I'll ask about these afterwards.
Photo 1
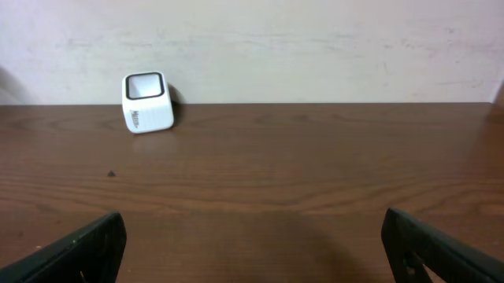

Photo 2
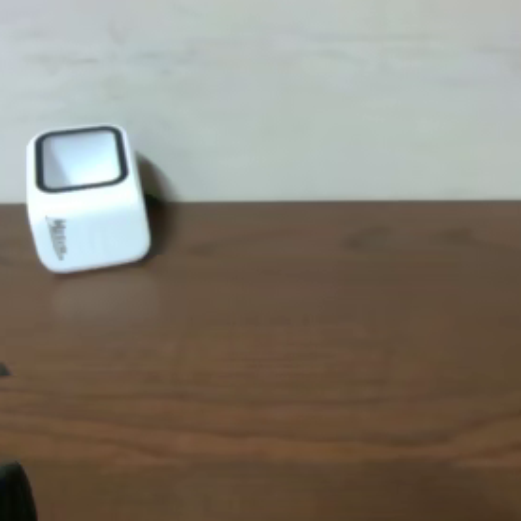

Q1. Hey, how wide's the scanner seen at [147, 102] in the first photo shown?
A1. 0.087m.

